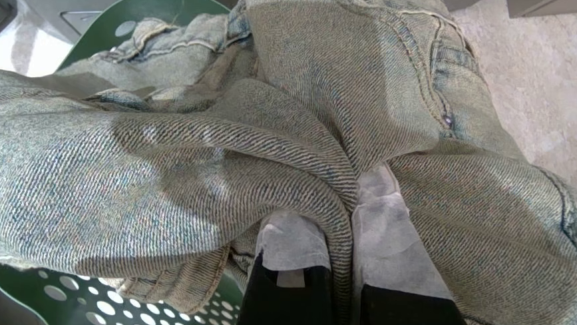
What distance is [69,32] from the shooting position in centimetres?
54.9

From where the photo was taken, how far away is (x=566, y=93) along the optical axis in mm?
782

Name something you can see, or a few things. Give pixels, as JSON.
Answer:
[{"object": "faded jeans", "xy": [144, 168]}]

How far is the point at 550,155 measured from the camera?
77.4cm

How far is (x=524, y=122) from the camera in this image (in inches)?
30.16

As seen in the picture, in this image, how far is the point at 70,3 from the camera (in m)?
0.464

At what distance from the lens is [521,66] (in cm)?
76.7

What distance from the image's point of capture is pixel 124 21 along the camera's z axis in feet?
1.131
